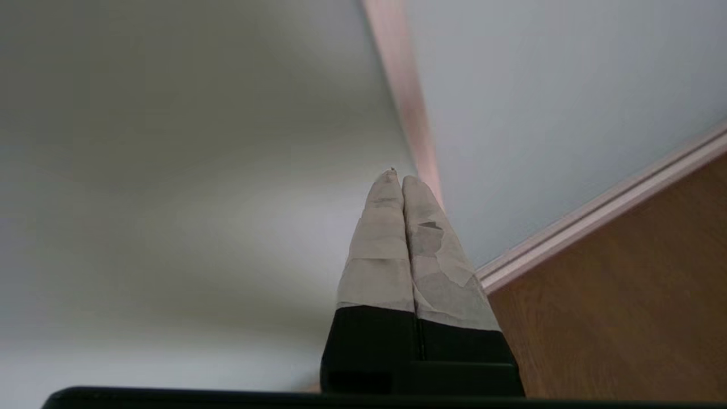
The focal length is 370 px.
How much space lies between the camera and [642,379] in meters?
0.789

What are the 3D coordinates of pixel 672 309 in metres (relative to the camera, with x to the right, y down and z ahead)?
(0.712, 0.239, 0.832)

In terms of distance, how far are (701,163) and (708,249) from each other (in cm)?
22.5

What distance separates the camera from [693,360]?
2.565ft

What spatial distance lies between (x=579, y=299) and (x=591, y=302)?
0.026 metres

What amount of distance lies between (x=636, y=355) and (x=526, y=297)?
25.4 centimetres

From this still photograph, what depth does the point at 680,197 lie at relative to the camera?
3.051 ft

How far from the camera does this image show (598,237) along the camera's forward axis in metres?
0.935

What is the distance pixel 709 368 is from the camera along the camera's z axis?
0.769 m

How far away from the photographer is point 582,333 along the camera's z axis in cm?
85.5

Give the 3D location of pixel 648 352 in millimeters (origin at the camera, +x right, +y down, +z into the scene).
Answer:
(637, 327, 808)

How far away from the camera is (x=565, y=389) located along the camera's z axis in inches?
32.06

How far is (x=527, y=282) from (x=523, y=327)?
0.371 ft

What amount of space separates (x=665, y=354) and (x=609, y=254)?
9.51 inches

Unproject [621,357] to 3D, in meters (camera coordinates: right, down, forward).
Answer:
(0.582, 0.342, 0.815)

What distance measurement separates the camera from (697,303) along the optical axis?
2.709ft

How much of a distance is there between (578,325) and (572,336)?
3.1cm

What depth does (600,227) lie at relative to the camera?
0.936 m
